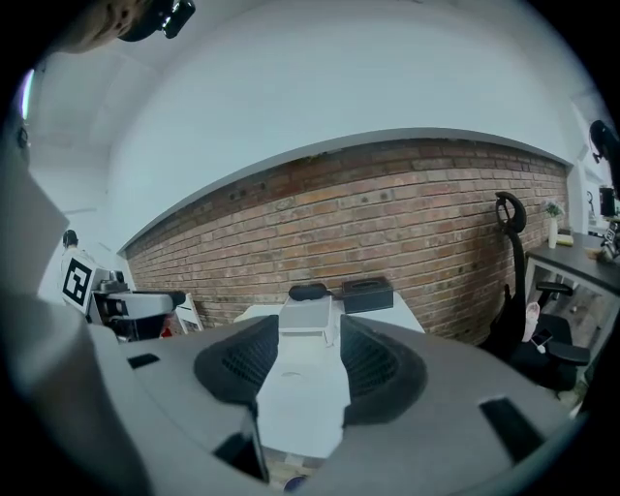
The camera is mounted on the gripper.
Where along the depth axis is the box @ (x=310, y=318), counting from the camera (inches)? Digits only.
18.7
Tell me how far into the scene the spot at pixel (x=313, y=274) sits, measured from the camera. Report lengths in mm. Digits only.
694
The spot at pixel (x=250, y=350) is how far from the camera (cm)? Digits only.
7.6
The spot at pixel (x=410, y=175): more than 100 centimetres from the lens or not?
no
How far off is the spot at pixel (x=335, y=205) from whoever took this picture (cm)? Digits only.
61.8
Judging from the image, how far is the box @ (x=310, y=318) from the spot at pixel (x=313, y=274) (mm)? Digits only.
246
